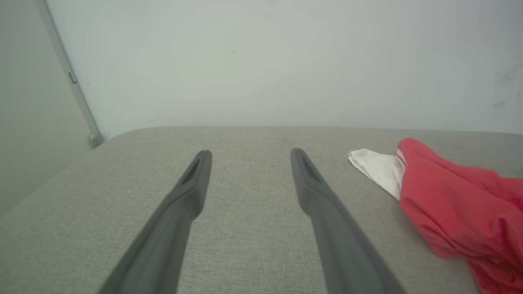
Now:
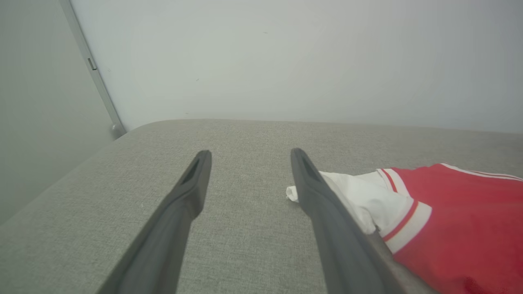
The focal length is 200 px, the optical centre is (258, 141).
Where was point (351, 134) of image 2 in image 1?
[300, 134]
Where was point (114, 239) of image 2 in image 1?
[107, 216]
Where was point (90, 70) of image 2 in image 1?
[70, 83]
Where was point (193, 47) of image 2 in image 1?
[170, 63]
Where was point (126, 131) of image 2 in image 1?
[104, 140]
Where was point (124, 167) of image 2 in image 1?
[110, 166]
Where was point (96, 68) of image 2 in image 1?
[76, 82]
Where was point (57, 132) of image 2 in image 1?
[38, 142]
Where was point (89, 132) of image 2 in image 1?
[68, 141]
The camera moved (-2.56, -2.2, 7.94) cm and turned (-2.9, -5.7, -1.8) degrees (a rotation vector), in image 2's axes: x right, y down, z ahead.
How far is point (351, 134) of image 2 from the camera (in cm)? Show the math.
Same point in image 1: (300, 134)
Lens distortion: small
Without the rotation = (300, 134) rotated by (2.9, 5.7, 1.8) degrees = (322, 125)
Parallax in x = 322 - 351 = -29 px
Pixels from centre = 322 - 258 = 64 px
Depth = (focal length * move right - pixels from centre * move ahead) / parallax = (200 * (-2.56) - 64 * 7.94) / (-29) = (-512 - 508.16) / (-29) = -1020.16 / (-29) = 35.2 cm
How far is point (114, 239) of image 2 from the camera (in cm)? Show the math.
Same point in image 1: (107, 216)
Lens distortion: small
Without the rotation = (107, 216) rotated by (2.9, 5.7, 1.8) degrees = (136, 196)
Parallax in y = 196 - 239 = -43 px
Pixels from centre = 196 - 141 = 55 px
Depth = (focal length * move down - pixels from centre * move ahead) / parallax = (200 * (-2.2) - 55 * 7.94) / (-43) = (-440 - 436.7) / (-43) = -876.7 / (-43) = 20.4 cm
